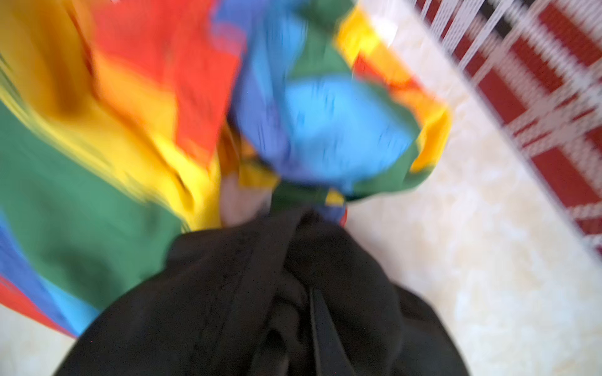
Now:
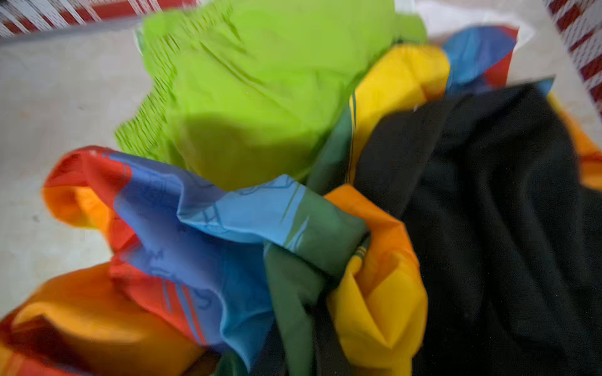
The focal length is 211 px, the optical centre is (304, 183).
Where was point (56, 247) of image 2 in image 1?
out of view
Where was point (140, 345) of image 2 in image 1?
out of view
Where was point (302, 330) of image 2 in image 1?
moved
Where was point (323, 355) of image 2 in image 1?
on the gripper
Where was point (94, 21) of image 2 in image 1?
out of view
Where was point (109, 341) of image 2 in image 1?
out of view
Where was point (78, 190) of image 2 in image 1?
out of view
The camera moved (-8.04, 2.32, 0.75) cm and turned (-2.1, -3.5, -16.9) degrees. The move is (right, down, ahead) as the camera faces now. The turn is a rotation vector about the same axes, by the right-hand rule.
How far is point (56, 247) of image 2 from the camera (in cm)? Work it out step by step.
In image 1: out of view, so can't triangulate
Estimated depth ≈ 24.6 cm
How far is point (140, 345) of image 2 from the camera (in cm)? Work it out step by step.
In image 1: out of view, so can't triangulate
Estimated depth ≈ 8.1 cm
